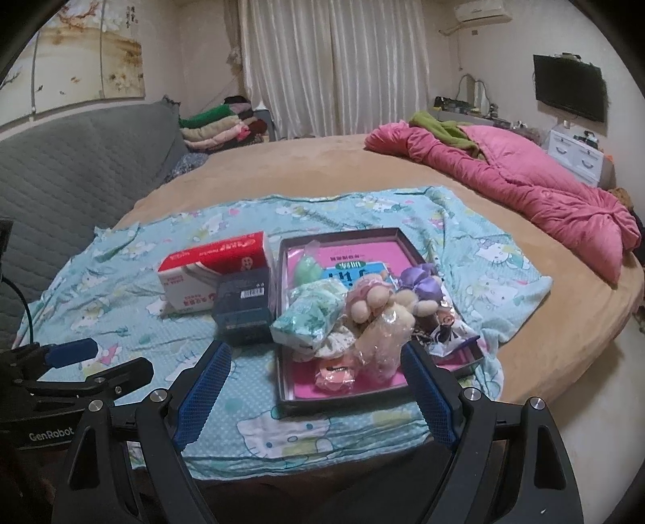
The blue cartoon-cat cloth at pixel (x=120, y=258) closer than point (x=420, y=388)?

No

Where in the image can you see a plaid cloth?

I can't spot any plaid cloth.

